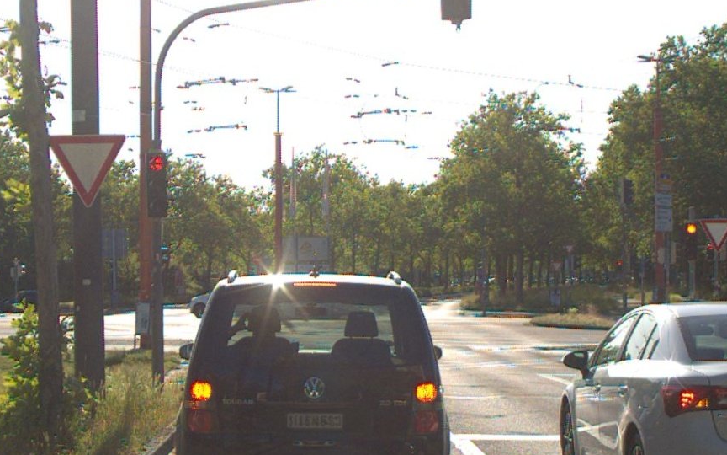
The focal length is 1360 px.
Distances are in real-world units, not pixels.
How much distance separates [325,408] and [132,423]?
18.2 feet

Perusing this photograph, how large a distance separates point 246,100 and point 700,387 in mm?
25089

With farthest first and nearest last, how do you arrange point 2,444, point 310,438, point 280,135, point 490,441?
point 280,135 > point 490,441 > point 2,444 > point 310,438

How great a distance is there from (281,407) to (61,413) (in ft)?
16.5

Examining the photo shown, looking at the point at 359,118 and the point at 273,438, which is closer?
the point at 273,438

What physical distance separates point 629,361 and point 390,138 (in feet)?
89.0

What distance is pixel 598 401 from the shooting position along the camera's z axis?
34.6 ft

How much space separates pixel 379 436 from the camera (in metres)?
7.93

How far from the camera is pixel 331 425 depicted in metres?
8.00

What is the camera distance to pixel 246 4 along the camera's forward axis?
1783 cm

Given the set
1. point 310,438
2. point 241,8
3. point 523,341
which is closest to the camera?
point 310,438

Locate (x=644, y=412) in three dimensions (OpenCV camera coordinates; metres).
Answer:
(1.84, 1.16, 8.93)

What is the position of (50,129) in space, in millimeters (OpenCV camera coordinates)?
(-2858, -852, 12399)

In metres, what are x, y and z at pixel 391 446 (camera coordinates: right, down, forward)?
(0.17, 1.22, 7.93)

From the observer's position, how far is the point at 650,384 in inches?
354

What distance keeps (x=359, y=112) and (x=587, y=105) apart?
32.2 ft

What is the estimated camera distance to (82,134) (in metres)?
14.5

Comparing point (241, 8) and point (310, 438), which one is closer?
point (310, 438)

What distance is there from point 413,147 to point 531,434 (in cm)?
2440

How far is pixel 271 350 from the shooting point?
963cm

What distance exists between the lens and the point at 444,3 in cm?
1709

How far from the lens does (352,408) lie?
8.01 m

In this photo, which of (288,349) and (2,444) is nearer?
(288,349)
